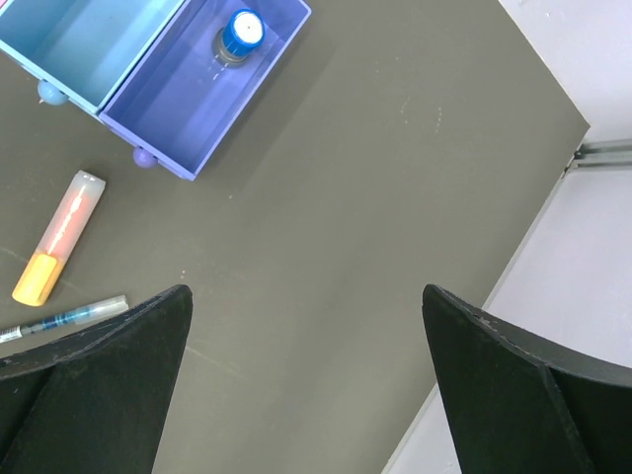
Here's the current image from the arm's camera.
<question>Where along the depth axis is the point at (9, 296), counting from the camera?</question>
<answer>About 31.7 centimetres from the camera.</answer>
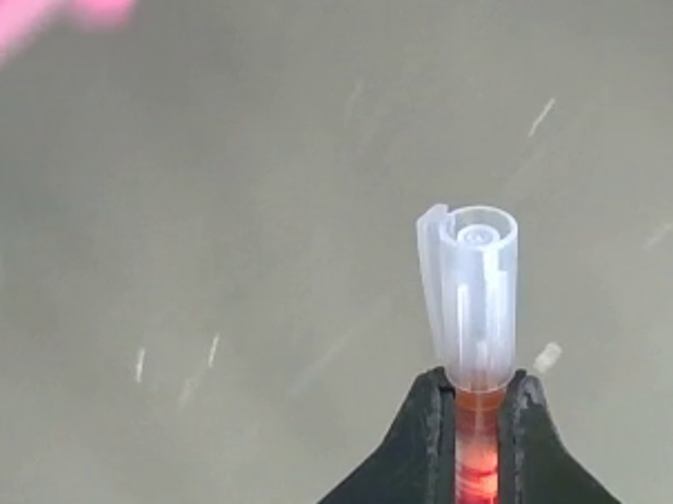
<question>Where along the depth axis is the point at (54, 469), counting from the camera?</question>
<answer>About 26.7 centimetres from the camera.</answer>
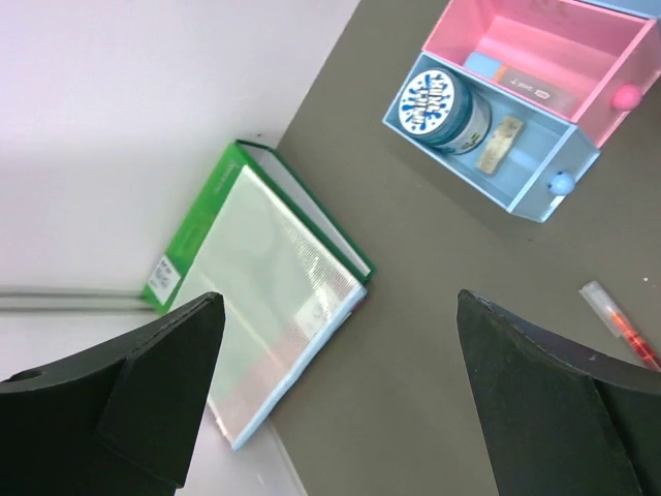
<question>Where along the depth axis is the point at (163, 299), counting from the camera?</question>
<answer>About 65.8 centimetres from the camera.</answer>
